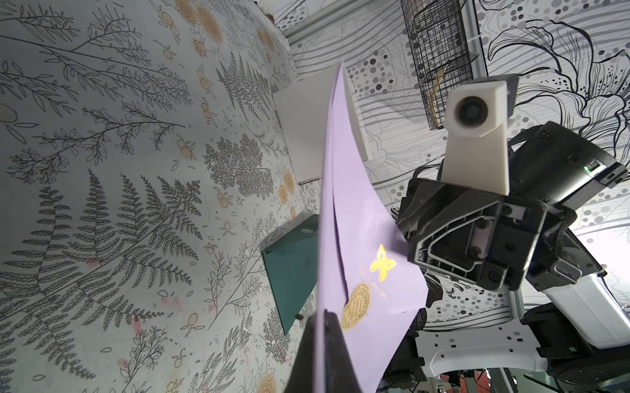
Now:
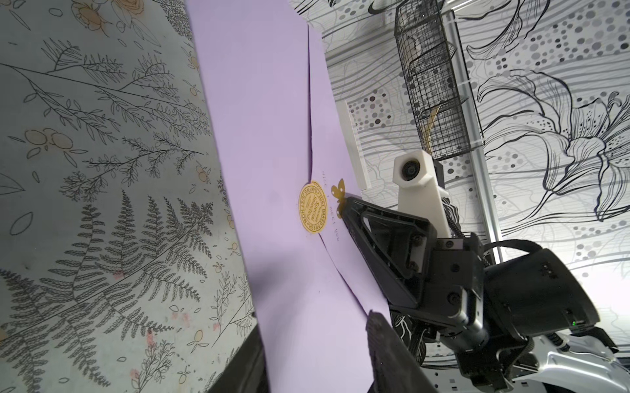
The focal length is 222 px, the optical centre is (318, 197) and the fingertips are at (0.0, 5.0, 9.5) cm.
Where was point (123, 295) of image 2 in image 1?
[101, 284]
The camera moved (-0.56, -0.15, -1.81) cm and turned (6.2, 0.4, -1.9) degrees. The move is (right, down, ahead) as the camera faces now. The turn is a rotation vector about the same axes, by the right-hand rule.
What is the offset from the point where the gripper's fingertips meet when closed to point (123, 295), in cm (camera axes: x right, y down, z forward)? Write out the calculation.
Same point in image 1: (101, 284)
Lens distortion: small
Corrected for the turn = (101, 284) rotated by (-6.2, -0.4, 1.9) degrees = (84, 306)
Parallax in x = 84 - 123 = -39 px
Pixels from centre = 84 - 318 = -234 px
Depth = (focal length × move right - pixels from centre × move ahead) / parallax = (222 × (-0.56) - (-234) × (-1.81)) / (-39) = (-124.32 - 423.54) / (-39) = -547.86 / (-39) = 14.0 cm
Right of the camera ≈ -12.4 cm
Down from the camera ≈ 5.8 cm
From the fingertips = (right, down, depth) - fingertips = (-12.4, 5.8, 14.0) - (0.0, 5.0, 9.5) = (-12.4, 0.8, 4.5) cm
Would the fingertips close on that exact spot? no
